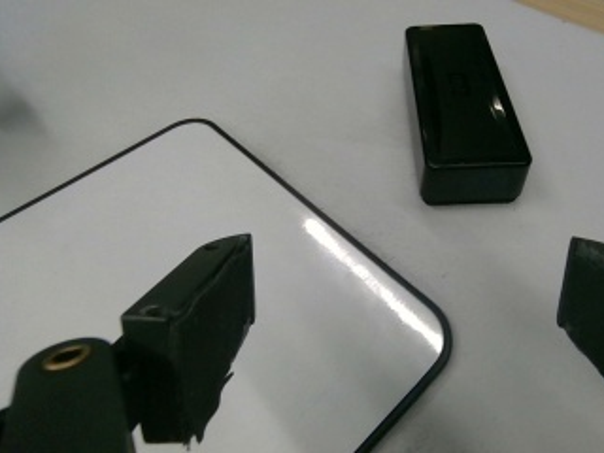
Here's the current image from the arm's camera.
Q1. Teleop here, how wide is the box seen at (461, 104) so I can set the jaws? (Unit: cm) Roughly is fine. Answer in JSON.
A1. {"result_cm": 5}

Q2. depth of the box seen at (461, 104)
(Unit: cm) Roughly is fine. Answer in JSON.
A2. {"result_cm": 21}

